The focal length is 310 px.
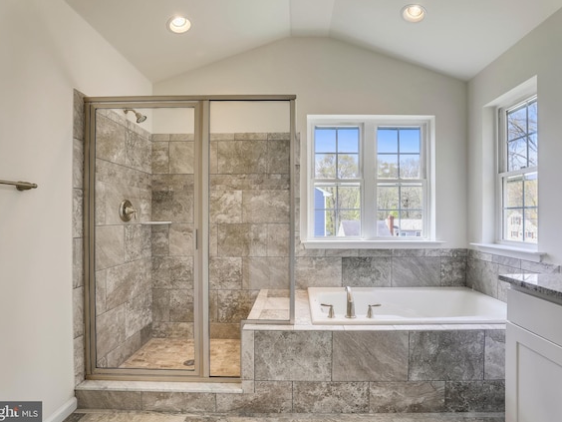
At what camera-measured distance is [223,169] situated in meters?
2.25

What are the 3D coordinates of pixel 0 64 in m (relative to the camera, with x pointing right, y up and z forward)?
(-1.28, 0.67, 1.46)

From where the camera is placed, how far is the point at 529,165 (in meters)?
2.22

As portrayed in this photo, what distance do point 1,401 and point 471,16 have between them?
136 inches

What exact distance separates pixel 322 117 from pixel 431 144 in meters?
1.05

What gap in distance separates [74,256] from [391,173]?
259cm

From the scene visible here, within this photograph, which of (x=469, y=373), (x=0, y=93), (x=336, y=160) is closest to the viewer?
(x=0, y=93)

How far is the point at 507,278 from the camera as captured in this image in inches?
49.4

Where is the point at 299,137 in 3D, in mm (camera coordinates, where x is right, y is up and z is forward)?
(170, 661, 2779)

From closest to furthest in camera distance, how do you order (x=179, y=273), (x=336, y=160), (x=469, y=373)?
1. (x=469, y=373)
2. (x=179, y=273)
3. (x=336, y=160)

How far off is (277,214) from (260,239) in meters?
0.24

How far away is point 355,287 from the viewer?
2764mm

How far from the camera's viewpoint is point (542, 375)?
3.55ft

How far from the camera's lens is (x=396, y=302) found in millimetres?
2666

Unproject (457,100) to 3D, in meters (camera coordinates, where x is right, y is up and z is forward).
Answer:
(1.61, 1.01, 2.77)

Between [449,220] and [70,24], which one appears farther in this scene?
[449,220]

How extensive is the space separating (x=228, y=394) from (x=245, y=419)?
0.17 meters

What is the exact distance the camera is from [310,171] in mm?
2873

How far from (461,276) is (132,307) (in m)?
2.82

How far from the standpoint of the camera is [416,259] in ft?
9.10

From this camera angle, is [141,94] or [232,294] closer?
[232,294]

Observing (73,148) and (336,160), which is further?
(336,160)

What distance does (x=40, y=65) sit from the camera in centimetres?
169
